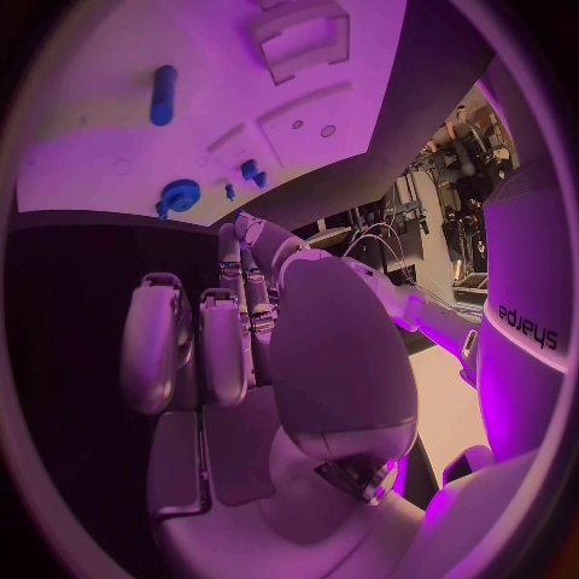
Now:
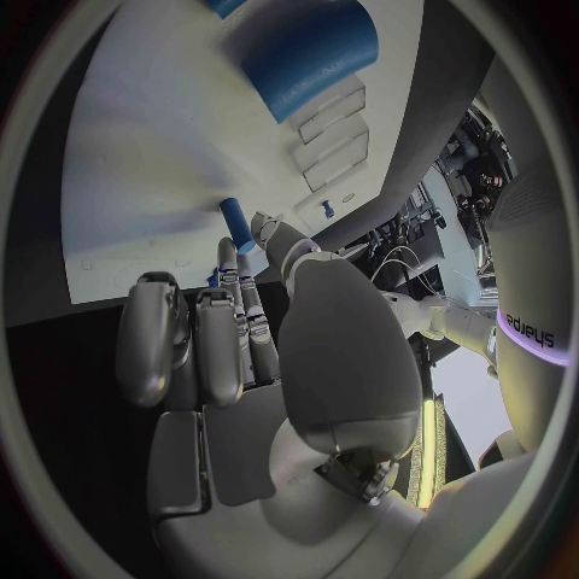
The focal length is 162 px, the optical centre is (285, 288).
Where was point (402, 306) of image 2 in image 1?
[377, 283]
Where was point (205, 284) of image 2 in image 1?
[154, 213]
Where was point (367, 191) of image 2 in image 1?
[350, 136]
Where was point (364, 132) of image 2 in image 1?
[341, 16]
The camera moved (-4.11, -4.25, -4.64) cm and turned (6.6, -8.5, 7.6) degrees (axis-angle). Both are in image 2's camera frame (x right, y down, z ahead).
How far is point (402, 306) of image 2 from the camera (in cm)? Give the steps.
Same point in image 1: (377, 283)
Lens distortion: too large to triangulate
Estimated depth ≈ 34.1 cm
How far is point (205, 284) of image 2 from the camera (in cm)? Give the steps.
Same point in image 1: (154, 213)
Lens distortion: too large to triangulate
Estimated depth ≈ 29.9 cm
